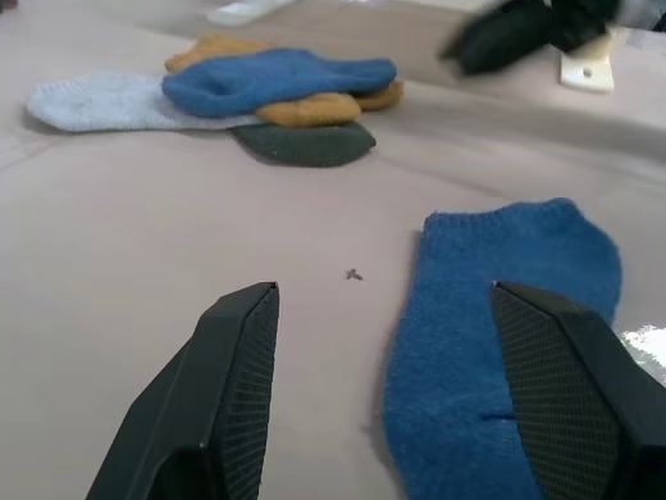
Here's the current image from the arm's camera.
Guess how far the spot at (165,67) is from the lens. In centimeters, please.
It's 36.5 centimeters away.
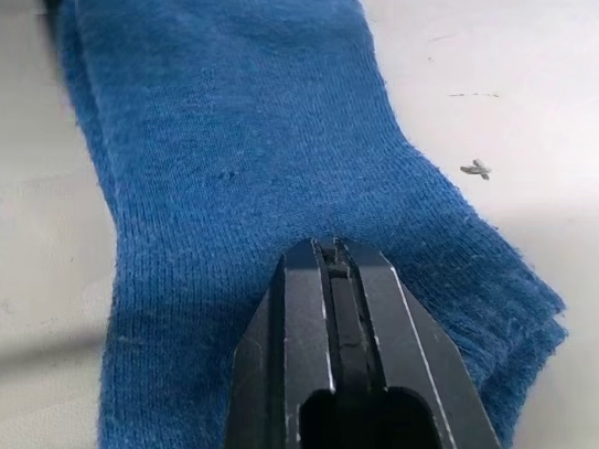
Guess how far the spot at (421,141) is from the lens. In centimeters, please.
It's 13.2 centimeters away.
